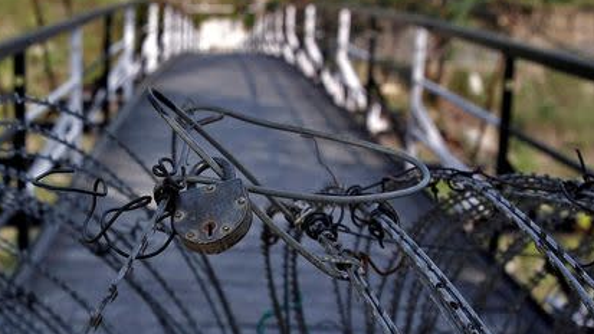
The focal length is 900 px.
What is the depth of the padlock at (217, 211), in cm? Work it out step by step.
Edge pixels: (215, 158), (214, 255)
Physical span ≈ 12.0 cm
Span in the image = sqrt((215 - 214)^2 + (255 - 158)^2) = 97 px
Depth = focal length * physical span / span in the image = 900 * 12.0 / 97 = 111.3 cm
